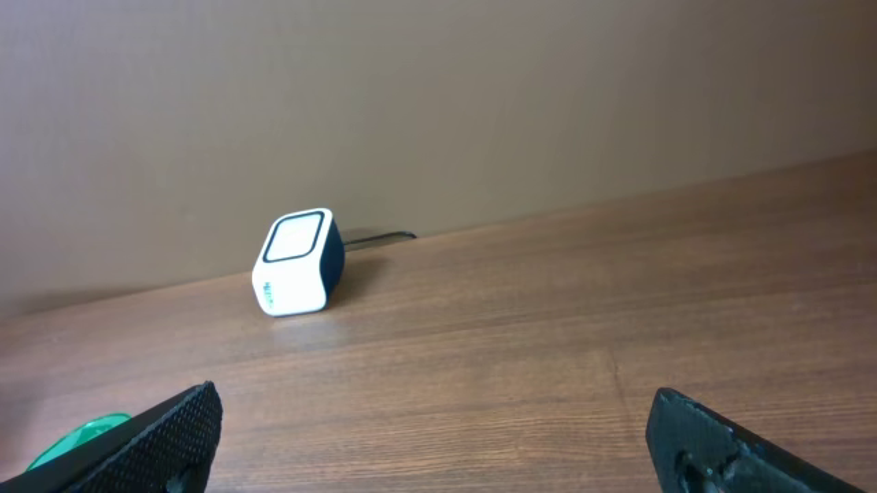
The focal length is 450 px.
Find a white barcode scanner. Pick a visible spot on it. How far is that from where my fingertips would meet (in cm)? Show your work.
Where the fingertips would meet: at (433, 408), depth ~ 9.5 cm
White barcode scanner: at (299, 264), depth ~ 51.0 cm
Ahead = object depth - fingertip depth = 51.0 - 9.5 = 41.5 cm
Right of the fingertips ~ -15.5 cm
Down from the fingertips ~ -1.2 cm
Total distance = sqrt(ahead**2 + right**2 + down**2) = sqrt(41.5**2 + (-15.5)**2 + (-1.2)**2) = 44.3 cm
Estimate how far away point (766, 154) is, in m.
0.554
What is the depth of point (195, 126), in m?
0.599
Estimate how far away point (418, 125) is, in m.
0.574
